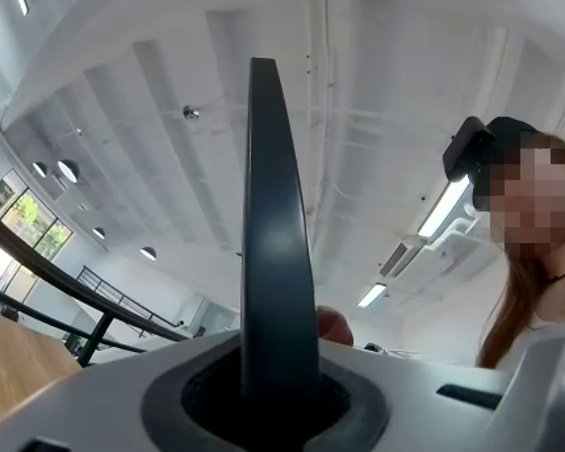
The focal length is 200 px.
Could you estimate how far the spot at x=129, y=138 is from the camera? 356.3 centimetres.
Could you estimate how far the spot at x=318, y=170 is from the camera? 283.8 centimetres.
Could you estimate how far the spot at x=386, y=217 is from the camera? 311.4 centimetres.
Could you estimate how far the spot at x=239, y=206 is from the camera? 432.8 centimetres.
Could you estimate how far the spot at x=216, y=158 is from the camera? 347.3 centimetres.
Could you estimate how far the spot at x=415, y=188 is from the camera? 256.6 centimetres.
